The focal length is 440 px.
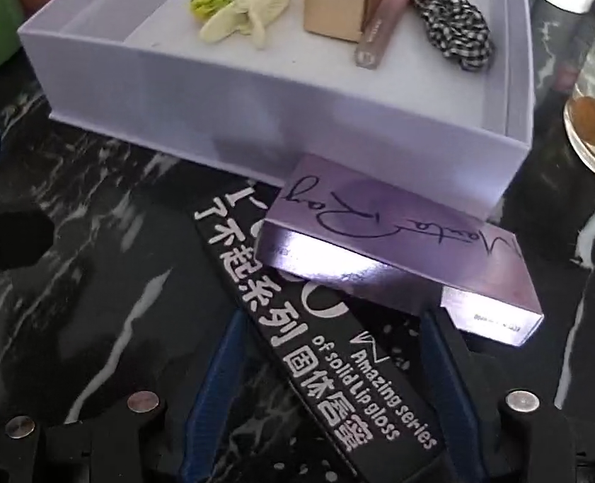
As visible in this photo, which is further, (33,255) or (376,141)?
(376,141)

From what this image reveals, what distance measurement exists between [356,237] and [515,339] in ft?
0.195

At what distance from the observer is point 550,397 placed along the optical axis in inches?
5.34

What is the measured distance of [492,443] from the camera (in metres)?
0.068

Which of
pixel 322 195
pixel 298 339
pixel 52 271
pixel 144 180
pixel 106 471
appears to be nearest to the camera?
pixel 106 471

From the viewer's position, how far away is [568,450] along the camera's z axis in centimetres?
5.9

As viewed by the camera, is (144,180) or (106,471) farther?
(144,180)

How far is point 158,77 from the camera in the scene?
0.496 ft

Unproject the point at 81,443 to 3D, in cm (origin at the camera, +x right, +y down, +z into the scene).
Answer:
(-4.3, 4.0, 7.2)

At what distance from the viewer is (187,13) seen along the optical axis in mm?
244

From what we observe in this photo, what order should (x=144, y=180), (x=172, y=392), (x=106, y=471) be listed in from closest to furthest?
(x=106, y=471) < (x=172, y=392) < (x=144, y=180)

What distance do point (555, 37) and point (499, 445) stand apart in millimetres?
297

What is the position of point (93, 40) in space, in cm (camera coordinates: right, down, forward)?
(-8.3, -7.7, 14.5)

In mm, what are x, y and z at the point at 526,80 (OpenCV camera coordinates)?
(84, -58, 137)

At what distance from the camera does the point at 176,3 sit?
0.823ft

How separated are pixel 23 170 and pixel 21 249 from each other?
4.50 inches

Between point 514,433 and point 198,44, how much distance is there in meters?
0.236

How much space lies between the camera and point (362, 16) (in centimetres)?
20.6

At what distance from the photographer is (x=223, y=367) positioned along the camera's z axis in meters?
0.097

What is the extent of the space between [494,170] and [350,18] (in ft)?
0.427

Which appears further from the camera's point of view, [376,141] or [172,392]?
[376,141]

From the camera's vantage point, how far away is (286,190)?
0.135m

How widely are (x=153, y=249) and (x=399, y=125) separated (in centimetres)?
10.5
